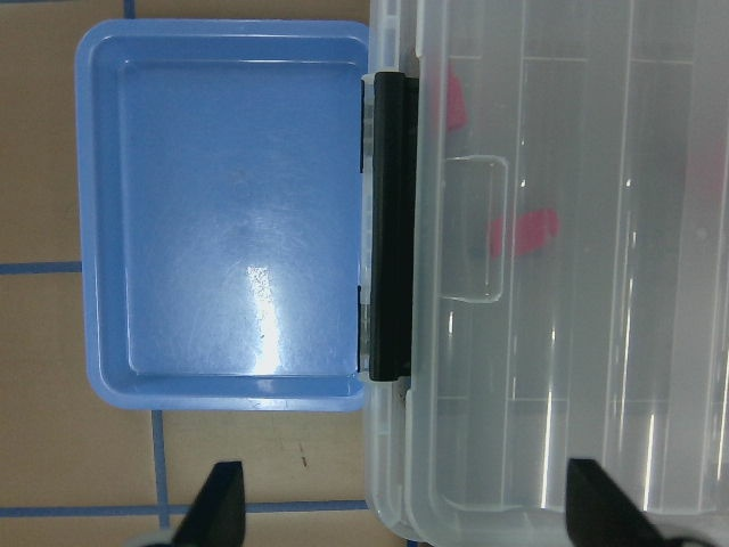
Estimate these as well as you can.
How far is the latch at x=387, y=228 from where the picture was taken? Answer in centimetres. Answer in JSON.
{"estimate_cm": 30.7}
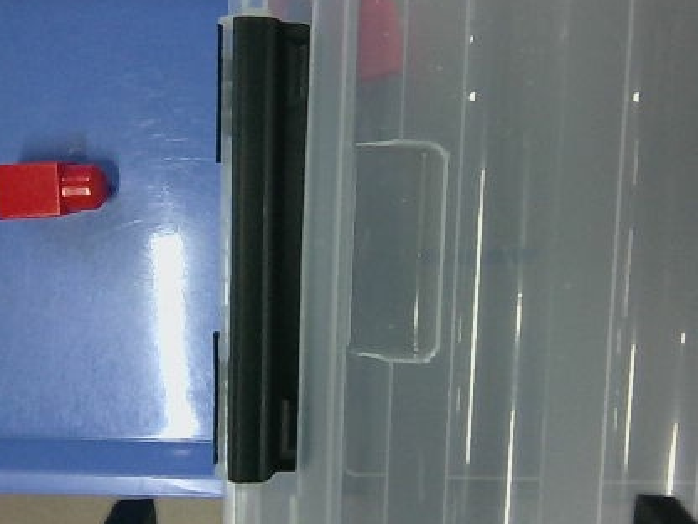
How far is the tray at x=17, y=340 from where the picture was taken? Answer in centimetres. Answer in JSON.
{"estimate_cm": 47.8}
